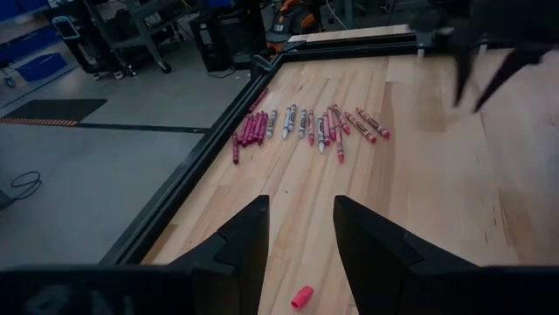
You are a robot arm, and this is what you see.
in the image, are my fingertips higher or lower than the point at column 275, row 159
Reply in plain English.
The fingertips are lower in the image.
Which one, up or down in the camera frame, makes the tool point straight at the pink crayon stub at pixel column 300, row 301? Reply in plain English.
Down from the camera's view.
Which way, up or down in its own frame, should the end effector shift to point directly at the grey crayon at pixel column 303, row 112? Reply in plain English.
It's down in the gripper's frame.
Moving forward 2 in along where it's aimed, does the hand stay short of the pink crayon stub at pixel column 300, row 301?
yes
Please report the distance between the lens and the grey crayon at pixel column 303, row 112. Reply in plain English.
Around 19.9 in.
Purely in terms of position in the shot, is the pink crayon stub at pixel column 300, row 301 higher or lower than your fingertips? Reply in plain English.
In the shot, the pink crayon stub at pixel column 300, row 301 appears lower than the fingertips.
